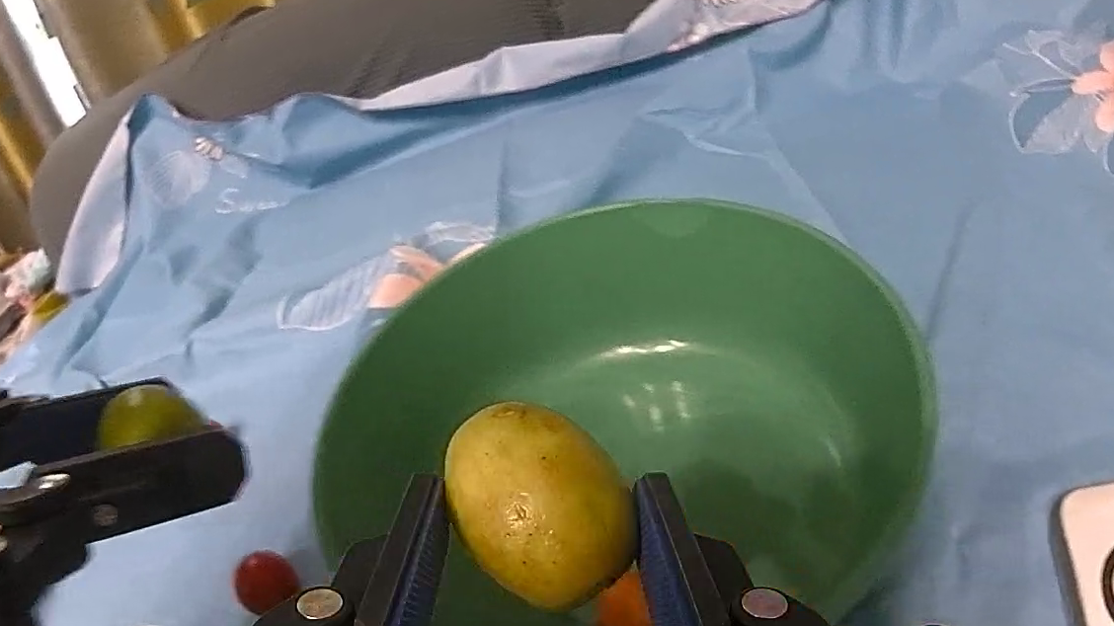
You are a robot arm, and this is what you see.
**I'd like to know the width of the yellow-green fruit located at column 541, row 504.**
0.032 meters.

**How far into the scene is the yellow-green fruit located at column 541, row 504, counting from the camera?**
0.103 meters.

**Hey, which is nearer the camera, the blue flowered cloth located at column 936, row 90 or the green bowl located at column 733, row 352?**
The green bowl.

**How far are the green bowl located at column 733, row 352 and the blue flowered cloth located at column 936, row 90 from each other?**
0.383 meters.

